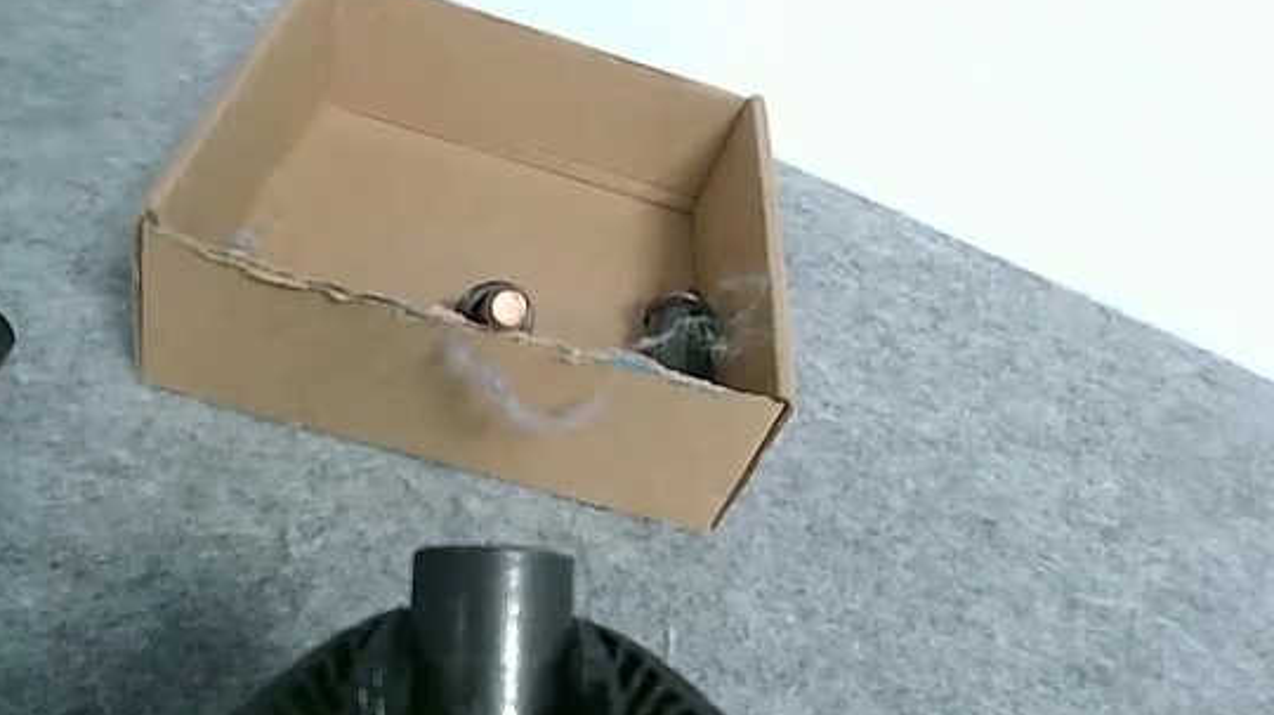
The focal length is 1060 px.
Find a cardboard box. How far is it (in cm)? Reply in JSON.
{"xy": [406, 147], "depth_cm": 36.2}
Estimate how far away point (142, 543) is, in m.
0.229
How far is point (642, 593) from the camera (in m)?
0.258
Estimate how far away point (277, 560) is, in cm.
23.5
